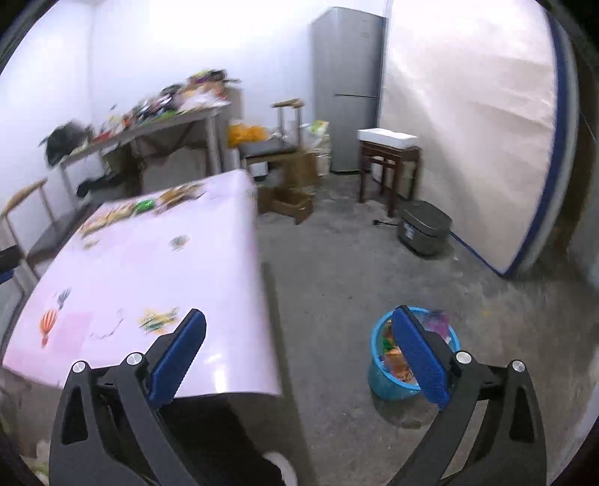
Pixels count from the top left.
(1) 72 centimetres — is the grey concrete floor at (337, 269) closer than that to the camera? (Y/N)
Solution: N
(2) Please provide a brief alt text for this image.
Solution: Open gripper in a cluttered room with a concrete floor
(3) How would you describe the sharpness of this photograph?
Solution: Soft and slightly blurry
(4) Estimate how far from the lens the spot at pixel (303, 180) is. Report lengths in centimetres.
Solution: 181.1 centimetres
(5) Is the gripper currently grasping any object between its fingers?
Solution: No, the gripper's fingers are open and nothing is held between them.
